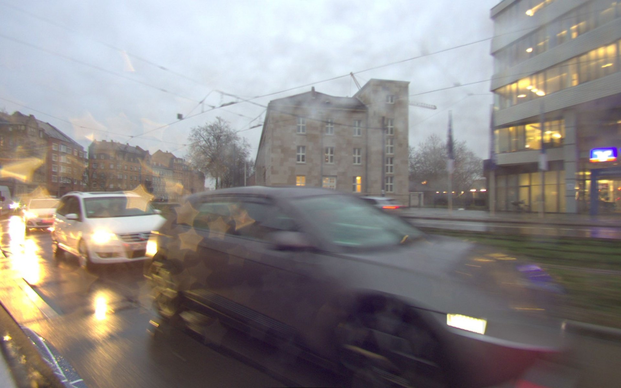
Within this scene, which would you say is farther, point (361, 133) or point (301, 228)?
point (361, 133)

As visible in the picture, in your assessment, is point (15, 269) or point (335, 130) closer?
point (15, 269)

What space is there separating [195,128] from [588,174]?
60454 mm

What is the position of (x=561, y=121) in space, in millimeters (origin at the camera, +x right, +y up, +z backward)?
(22395, 6127, -28257)

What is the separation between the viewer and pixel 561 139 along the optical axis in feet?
92.3

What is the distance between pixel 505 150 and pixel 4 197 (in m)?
43.6

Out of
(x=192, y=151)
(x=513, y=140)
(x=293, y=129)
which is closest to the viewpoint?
(x=513, y=140)

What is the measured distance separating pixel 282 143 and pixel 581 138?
28.5 m

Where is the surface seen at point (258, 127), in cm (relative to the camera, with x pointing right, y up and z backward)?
(-285, 382, -1932)

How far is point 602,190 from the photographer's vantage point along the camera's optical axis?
85.1ft

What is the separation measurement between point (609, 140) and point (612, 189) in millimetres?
5354

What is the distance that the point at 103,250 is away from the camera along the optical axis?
6.26 m

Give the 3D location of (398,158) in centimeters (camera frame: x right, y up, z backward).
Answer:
(1157, 413, -4013)

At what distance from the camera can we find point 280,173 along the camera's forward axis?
128ft

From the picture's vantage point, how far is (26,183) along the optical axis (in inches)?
2892

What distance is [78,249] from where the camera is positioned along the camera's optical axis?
677 cm

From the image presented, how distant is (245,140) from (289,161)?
30.2 meters

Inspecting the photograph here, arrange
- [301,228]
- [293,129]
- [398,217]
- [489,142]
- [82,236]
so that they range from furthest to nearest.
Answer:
1. [293,129]
2. [489,142]
3. [82,236]
4. [301,228]
5. [398,217]

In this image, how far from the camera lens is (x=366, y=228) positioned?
3.82 m

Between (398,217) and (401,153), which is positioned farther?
(401,153)

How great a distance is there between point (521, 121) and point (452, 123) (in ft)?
42.8

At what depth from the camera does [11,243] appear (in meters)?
10.8

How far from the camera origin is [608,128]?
93.5 feet
